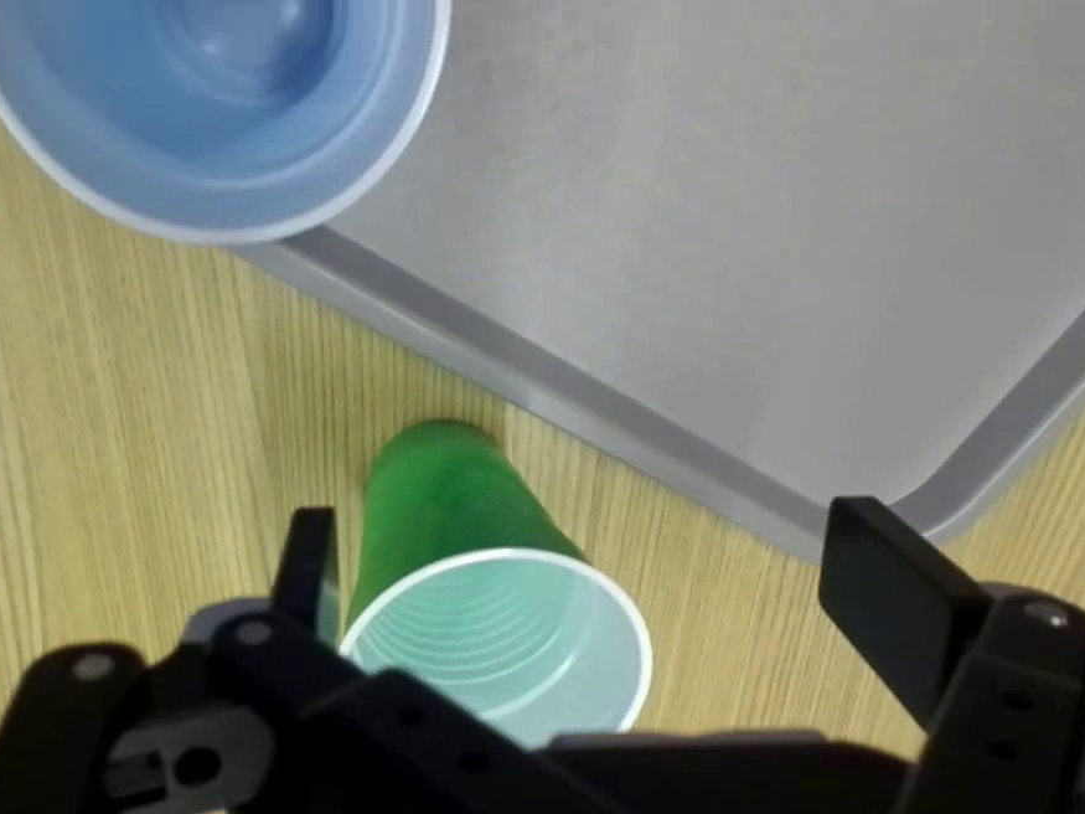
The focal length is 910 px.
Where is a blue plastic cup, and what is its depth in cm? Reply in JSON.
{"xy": [218, 116], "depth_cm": 27.3}
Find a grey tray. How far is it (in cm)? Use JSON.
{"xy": [785, 231], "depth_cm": 32.8}
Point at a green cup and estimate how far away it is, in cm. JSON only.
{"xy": [482, 609], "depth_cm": 34.2}
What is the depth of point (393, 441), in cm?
34.7
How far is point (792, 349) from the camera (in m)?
0.350
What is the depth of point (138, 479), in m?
0.348
